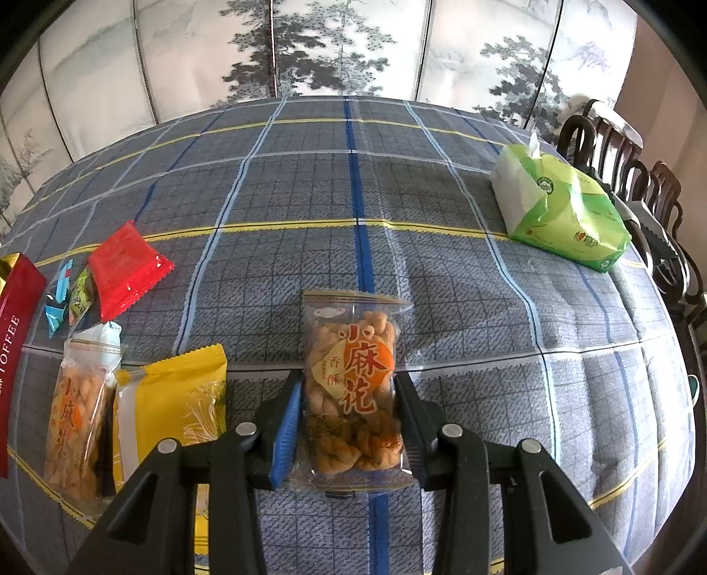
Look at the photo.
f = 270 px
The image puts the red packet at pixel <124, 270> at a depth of 13.7 centimeters.
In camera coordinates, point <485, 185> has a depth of 23.2 centimeters.
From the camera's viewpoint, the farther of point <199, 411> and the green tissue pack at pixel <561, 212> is the green tissue pack at pixel <561, 212>.
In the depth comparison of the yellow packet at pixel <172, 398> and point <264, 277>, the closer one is the yellow packet at pixel <172, 398>.
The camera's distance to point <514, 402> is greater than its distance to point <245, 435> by 4.4 centimeters.
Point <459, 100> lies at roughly 73.9 centimeters from the camera.
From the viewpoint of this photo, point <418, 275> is 16.3 centimeters away.
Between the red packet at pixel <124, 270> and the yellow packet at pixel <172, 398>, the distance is 10.4 centimeters.
